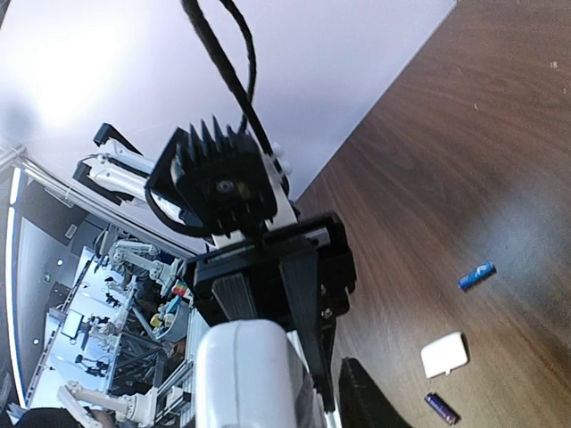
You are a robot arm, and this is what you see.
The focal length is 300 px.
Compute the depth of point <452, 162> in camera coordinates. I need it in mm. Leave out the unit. 373
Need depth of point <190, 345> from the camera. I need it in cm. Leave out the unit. 86.1
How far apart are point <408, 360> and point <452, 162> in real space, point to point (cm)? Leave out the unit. 26.4
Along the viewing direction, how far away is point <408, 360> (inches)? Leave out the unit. 11.6
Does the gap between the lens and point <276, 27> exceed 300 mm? yes
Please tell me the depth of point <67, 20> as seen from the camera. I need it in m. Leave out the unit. 0.471
